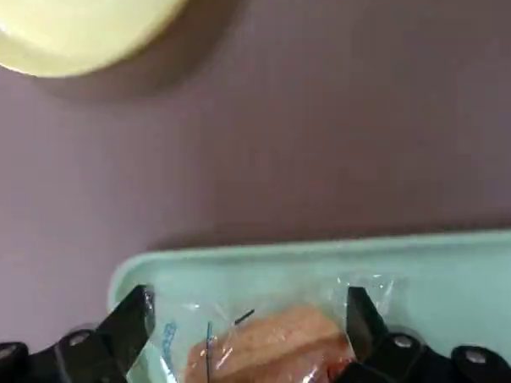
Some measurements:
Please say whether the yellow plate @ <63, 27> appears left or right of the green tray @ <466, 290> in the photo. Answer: left
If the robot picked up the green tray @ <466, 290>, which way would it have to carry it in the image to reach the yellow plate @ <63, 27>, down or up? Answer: up
